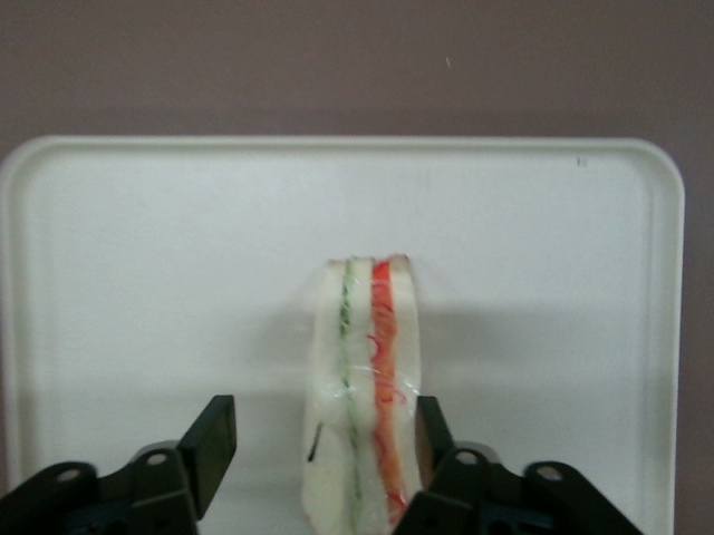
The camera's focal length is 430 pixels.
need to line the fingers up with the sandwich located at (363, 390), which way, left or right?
right
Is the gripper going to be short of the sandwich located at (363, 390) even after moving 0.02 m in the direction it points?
yes
